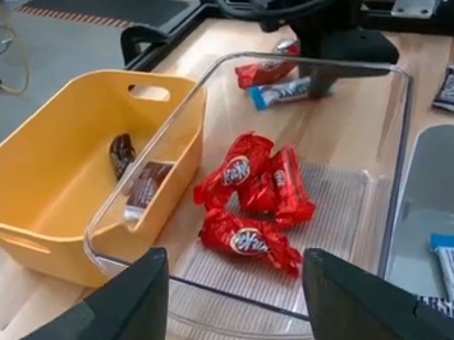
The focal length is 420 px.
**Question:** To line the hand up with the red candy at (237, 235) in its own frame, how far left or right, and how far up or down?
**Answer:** The sideways and vertical offset from the gripper's axis to the red candy at (237, 235) is 18 mm right and 84 mm down.

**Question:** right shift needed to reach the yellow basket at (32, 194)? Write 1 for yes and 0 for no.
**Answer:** 0

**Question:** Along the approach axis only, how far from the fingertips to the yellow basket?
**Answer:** Depth-wise, along the approach, the yellow basket lies in front of the fingers by 254 mm.

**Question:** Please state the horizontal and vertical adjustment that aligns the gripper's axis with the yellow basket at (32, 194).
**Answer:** The in-plane displacement from the gripper axis to the yellow basket at (32, 194) amounts to 162 mm left and 74 mm down.

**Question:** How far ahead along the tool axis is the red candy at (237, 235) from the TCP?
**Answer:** The along-axis distance from the fingertips to the red candy at (237, 235) works out to 191 mm.

